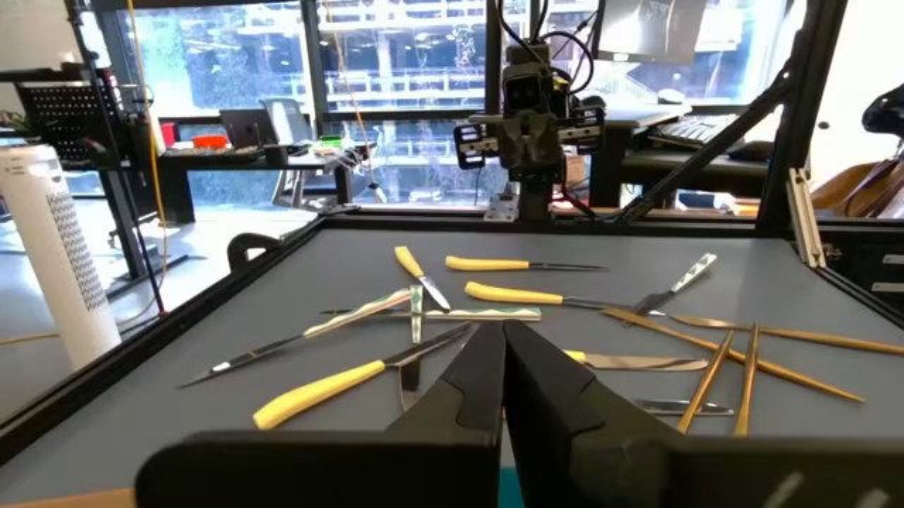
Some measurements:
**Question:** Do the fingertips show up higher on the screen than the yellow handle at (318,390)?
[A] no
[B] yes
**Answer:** [B] yes

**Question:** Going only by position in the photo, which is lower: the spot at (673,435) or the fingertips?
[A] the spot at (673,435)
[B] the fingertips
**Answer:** [A] the spot at (673,435)

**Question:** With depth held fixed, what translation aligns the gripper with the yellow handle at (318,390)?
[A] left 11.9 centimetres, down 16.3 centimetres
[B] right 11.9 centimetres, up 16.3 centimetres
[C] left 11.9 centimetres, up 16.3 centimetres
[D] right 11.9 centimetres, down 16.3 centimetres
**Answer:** [A] left 11.9 centimetres, down 16.3 centimetres

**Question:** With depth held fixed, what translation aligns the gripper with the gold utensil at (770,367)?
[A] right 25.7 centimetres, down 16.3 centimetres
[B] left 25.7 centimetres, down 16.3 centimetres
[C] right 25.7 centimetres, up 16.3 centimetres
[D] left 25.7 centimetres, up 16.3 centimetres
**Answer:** [A] right 25.7 centimetres, down 16.3 centimetres

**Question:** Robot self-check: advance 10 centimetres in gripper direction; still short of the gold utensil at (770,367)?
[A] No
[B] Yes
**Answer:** [B] Yes

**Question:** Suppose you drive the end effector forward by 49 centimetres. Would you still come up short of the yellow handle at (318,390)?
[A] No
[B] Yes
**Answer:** [A] No

